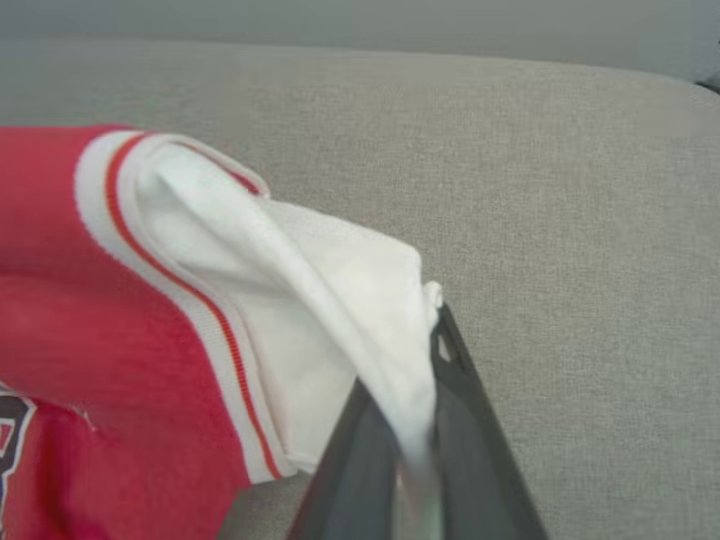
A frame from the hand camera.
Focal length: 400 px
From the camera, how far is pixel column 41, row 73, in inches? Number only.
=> 13.4
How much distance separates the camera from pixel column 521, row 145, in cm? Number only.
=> 27.9
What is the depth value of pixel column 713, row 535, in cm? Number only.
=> 18.2
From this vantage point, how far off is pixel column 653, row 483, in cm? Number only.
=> 19.3
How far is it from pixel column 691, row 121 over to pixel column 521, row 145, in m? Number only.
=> 0.154
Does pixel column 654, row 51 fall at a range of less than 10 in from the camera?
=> no
